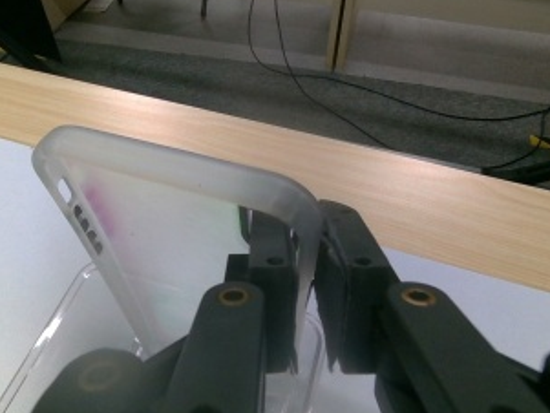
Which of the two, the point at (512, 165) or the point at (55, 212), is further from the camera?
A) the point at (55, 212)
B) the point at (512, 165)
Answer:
B
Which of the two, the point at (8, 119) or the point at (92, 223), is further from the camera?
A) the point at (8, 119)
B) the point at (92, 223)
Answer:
A
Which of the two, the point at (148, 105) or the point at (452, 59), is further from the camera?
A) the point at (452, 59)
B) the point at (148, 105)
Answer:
A
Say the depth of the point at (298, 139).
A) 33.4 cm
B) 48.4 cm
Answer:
A
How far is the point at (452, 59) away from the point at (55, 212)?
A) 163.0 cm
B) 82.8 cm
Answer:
A
